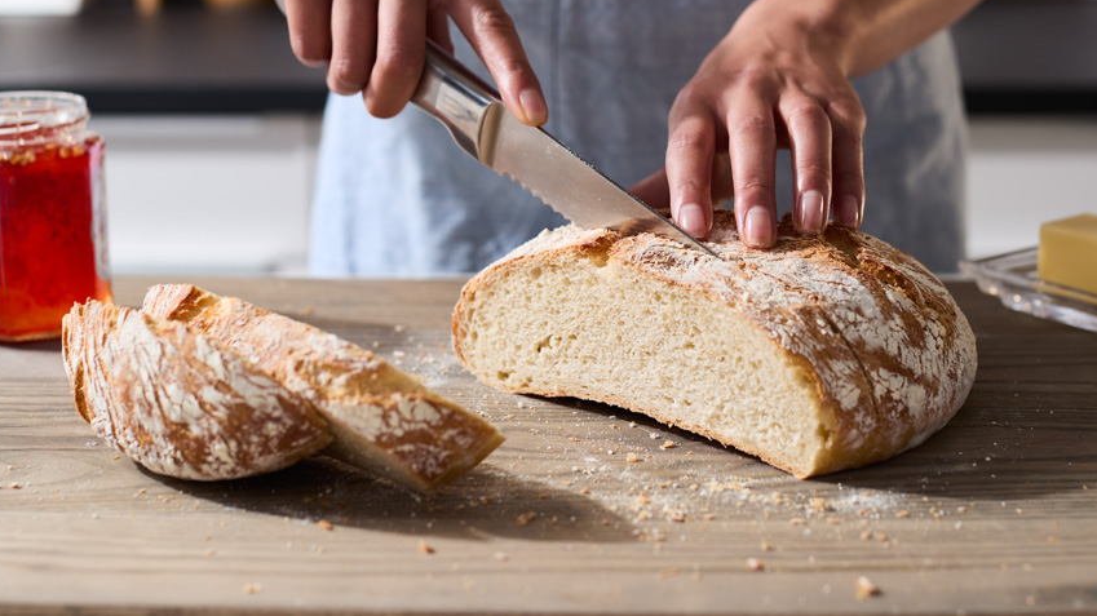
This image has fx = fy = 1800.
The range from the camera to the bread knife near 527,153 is 81.9 centimeters.
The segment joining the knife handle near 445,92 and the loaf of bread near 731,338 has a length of 17.2 centimeters.
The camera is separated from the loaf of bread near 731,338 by 77.4 centimeters.
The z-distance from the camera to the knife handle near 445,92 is 81.3 centimeters.
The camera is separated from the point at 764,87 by 83.8 centimeters.
